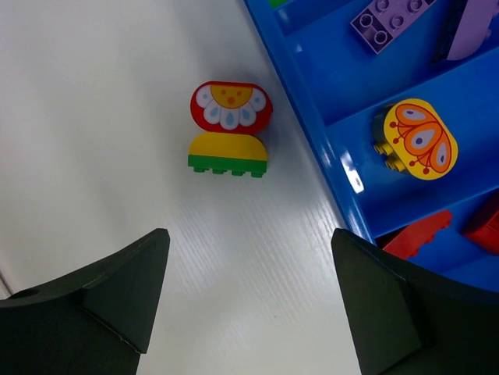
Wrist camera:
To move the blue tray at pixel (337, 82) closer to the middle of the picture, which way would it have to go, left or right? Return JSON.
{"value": "left"}
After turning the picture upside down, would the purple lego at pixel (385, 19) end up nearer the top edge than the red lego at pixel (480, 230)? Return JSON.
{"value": "no"}
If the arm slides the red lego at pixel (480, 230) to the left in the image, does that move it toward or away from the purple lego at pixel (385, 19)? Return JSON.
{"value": "toward"}
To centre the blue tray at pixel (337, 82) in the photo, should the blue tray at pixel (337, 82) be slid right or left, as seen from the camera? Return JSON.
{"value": "left"}
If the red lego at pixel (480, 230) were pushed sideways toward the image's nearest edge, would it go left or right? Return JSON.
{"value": "right"}
